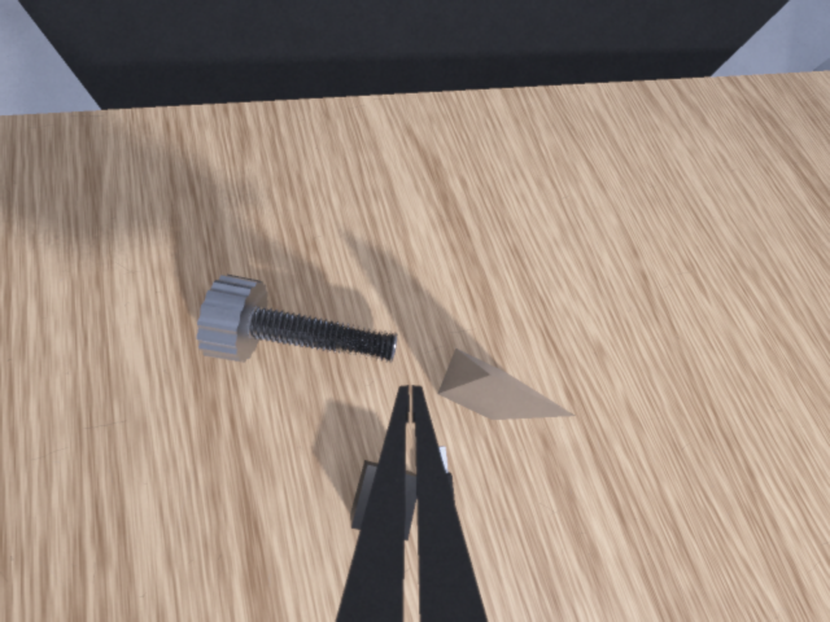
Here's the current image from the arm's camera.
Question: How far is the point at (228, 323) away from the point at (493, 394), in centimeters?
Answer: roughly 13.9 cm

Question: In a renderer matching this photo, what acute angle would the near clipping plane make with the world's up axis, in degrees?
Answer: roughly 68°

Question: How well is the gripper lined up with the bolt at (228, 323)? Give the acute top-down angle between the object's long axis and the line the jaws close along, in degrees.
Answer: roughly 9°

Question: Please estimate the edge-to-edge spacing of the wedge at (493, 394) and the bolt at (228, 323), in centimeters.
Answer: roughly 3.7 cm

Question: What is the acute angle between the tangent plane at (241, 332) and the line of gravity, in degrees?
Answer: roughly 3°

